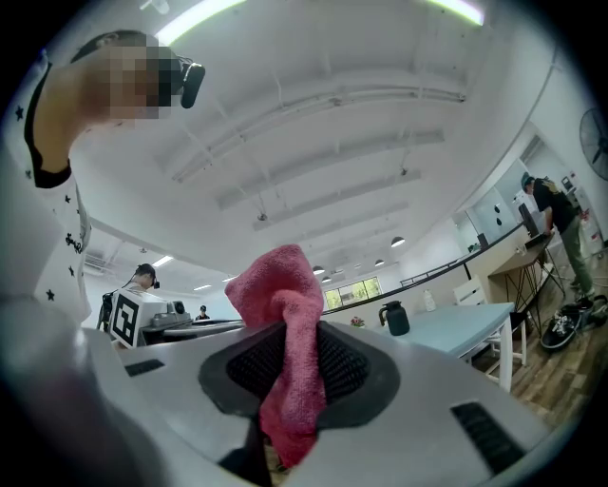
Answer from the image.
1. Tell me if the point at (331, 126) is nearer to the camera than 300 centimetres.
yep
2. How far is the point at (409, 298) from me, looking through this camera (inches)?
42.6 inches
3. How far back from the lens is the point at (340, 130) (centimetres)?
208.7 centimetres
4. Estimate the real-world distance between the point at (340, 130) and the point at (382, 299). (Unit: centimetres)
270.9 centimetres
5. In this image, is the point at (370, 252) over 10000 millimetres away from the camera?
nope
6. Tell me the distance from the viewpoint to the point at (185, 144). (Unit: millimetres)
1388 millimetres
